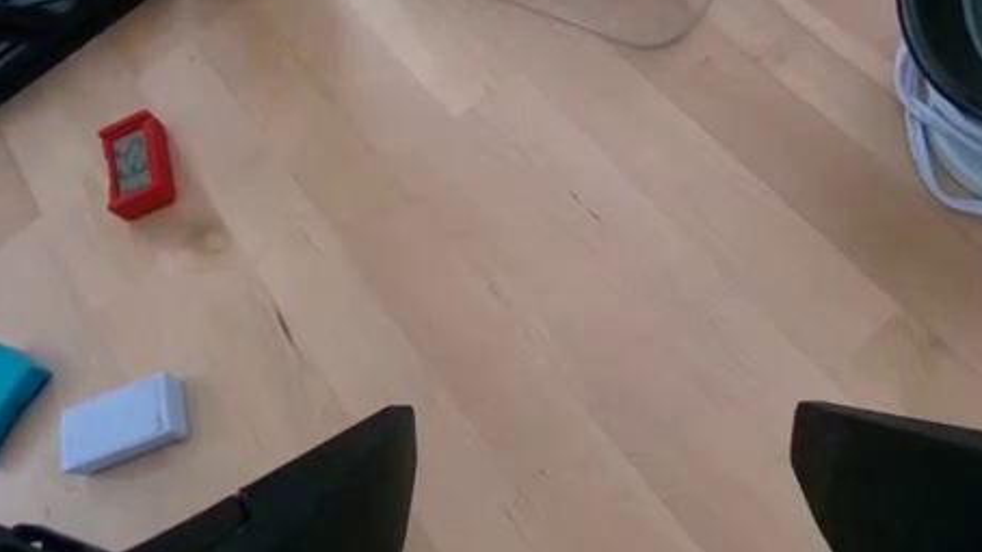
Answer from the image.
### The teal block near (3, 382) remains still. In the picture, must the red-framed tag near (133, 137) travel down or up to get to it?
down

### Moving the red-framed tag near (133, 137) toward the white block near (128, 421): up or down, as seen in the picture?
down

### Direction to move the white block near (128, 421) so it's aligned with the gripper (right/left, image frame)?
right

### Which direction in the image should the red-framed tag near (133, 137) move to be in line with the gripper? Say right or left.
right

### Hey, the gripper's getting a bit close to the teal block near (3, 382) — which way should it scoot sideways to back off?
right

